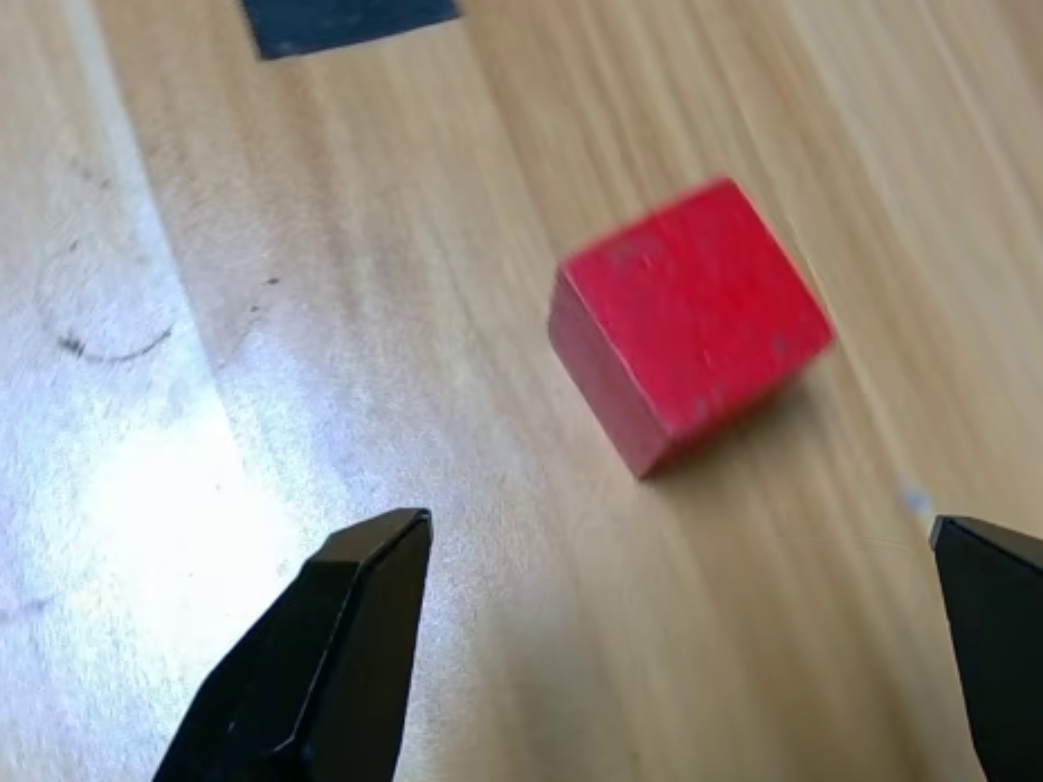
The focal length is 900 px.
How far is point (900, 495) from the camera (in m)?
0.203
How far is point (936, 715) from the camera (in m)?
0.193
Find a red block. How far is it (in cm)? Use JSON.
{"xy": [688, 320], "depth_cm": 16.5}
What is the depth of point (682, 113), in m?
0.217
